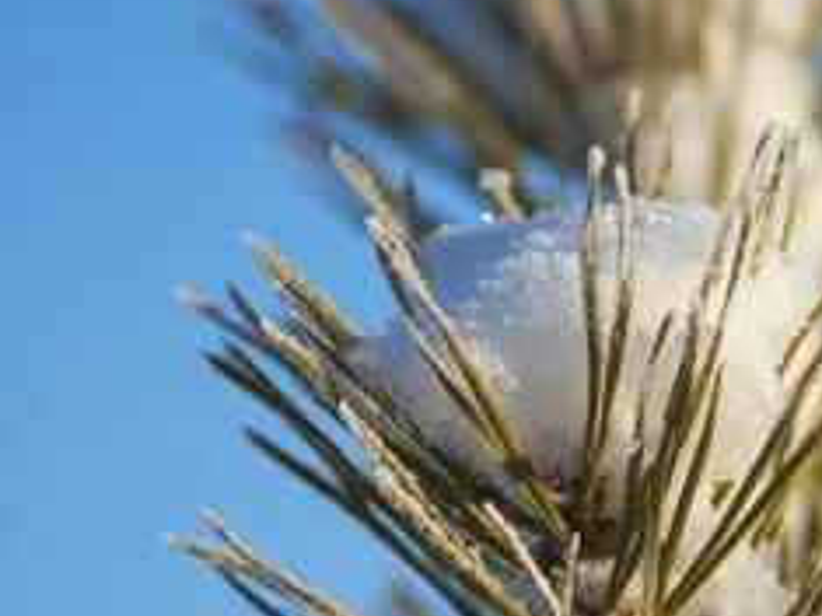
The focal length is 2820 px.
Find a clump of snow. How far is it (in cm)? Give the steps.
Position in the image: (550, 330)
Opposite edges: (362, 344), (806, 313)
Apparent size = sqrt((806 - 362)^2 + (344 - 313)^2) = 445 px
Actual size: about 4.8 cm
Distance = focal length * actual size / apparent size = 2820 * 4.8 / 445 = 30.4 cm
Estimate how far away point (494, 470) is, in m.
0.303
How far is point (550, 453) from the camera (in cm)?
30.5
